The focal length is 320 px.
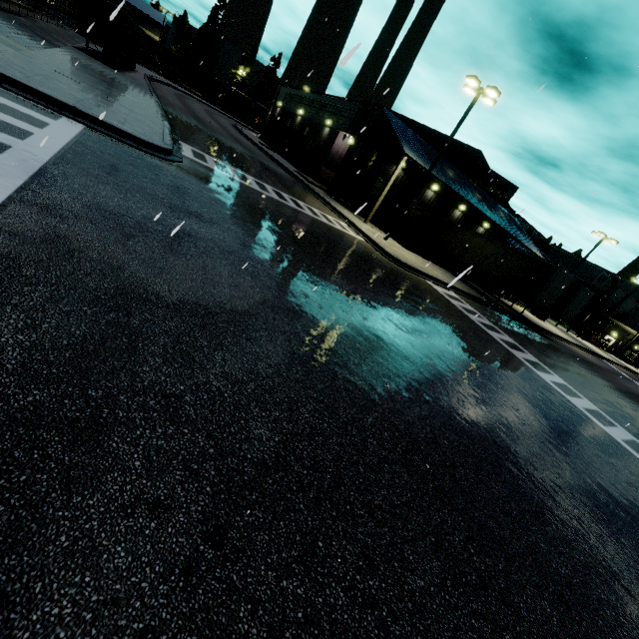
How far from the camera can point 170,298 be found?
4.57m

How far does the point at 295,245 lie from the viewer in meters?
10.3

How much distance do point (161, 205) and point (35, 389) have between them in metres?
5.81

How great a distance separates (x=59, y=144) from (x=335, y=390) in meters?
8.26

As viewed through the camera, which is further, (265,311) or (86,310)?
(265,311)

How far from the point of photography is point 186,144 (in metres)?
15.2

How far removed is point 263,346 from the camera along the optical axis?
4738mm

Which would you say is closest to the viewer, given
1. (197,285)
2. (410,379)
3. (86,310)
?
(86,310)

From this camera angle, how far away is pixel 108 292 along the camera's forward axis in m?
4.01

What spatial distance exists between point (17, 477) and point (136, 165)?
9016 millimetres

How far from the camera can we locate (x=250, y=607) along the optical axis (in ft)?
7.09

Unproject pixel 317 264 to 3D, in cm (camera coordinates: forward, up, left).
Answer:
(979, 170, 8)

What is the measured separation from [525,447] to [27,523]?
25.1 feet

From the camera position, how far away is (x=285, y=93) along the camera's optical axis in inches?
1779

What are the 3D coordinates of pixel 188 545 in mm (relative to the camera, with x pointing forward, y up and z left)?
(2270, -1606, 933)

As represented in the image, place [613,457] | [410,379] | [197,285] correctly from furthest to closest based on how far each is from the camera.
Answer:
[613,457] → [410,379] → [197,285]

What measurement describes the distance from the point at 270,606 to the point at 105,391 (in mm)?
2197

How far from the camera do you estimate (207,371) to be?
3.75 meters

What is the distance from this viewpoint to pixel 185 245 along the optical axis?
6223mm

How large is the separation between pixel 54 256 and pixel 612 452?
1376cm

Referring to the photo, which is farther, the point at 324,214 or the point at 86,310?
the point at 324,214

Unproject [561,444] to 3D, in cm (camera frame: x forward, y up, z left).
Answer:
(770, -302, -583)

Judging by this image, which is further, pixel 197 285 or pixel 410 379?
pixel 410 379
